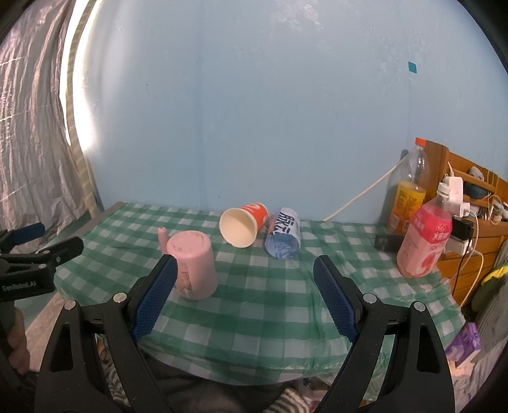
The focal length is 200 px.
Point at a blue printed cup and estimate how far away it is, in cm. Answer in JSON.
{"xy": [284, 237], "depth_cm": 35.7}
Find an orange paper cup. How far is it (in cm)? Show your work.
Position in the image: (243, 226)
Edges: (240, 207), (249, 246)
Size in pixels = √((249 − 240)² + (246 − 207)²) = 40 px
Real size ≈ 8.5 cm
Depth = focal length × real size / size in pixels = 200 × 8.5 / 40 = 42.5 cm
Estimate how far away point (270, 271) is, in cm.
35.2
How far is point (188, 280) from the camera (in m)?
0.27
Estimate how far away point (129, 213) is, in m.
0.54
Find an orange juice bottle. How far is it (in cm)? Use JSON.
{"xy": [408, 191], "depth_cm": 35.1}
